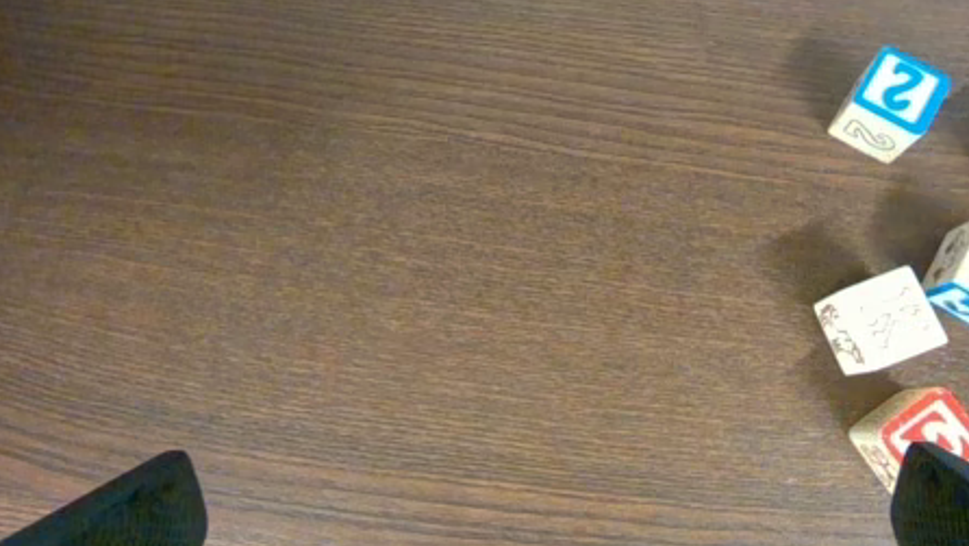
The left/right gap between the gripper fingers and the red-lettered block at pixel (922, 416) measures 13 centimetres to the right.
Along the gripper's pointing direction, the red-lettered block at pixel (922, 416) lies ahead of the fingertips by 12 centimetres.
